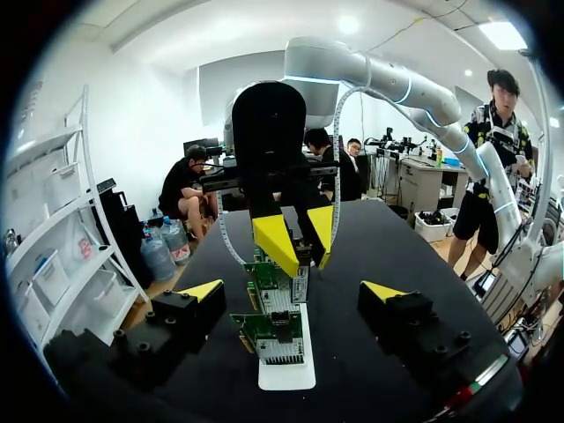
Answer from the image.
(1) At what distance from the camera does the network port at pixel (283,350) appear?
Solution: Roughly 0.17m.
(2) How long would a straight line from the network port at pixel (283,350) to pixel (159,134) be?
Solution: 2.89m
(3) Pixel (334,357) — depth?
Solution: 0.21m, roughly.
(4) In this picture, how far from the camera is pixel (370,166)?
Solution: Depth: 2.49m.
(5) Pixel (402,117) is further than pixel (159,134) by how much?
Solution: Something like 0.43m.
